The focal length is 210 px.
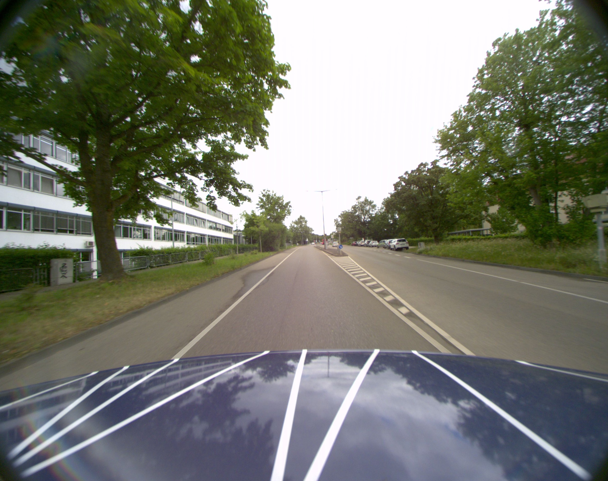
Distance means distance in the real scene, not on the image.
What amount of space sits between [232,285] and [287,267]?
601cm

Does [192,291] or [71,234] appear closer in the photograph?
[192,291]

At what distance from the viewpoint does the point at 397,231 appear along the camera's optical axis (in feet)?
203

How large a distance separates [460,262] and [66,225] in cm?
3898

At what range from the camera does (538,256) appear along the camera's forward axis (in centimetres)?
1086

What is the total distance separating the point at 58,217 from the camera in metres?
20.9

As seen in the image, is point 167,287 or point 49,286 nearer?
point 167,287

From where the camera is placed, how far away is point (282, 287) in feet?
26.2

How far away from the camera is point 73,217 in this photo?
2225 cm

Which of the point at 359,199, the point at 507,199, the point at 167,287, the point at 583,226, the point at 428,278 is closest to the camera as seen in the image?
the point at 167,287

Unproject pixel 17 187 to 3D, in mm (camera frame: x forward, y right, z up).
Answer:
(17976, -24244, 4630)

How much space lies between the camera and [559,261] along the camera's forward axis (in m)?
9.11

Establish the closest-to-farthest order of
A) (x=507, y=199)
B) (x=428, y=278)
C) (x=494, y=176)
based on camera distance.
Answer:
1. (x=428, y=278)
2. (x=507, y=199)
3. (x=494, y=176)

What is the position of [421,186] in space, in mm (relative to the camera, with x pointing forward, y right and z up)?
(28027, 15252, 7325)

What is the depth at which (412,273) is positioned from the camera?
10283 mm

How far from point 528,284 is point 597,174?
879 centimetres

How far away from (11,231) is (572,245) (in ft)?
128

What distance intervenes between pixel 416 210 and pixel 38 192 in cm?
3847

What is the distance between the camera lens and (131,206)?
10.4 m

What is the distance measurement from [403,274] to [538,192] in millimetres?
9357

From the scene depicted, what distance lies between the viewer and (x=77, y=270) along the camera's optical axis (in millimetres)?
10523

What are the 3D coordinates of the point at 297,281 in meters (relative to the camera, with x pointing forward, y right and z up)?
(9.13, -0.32, -1.65)
